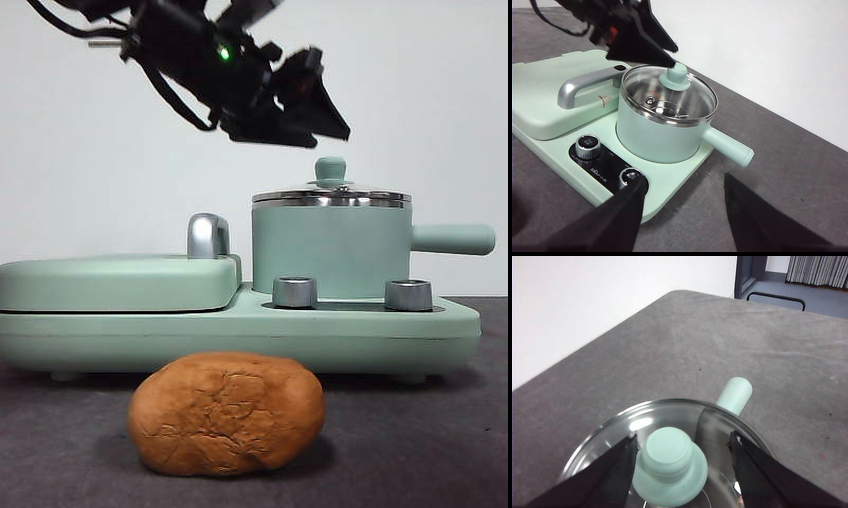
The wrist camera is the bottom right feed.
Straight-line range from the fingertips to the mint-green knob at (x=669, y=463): 22 millimeters.
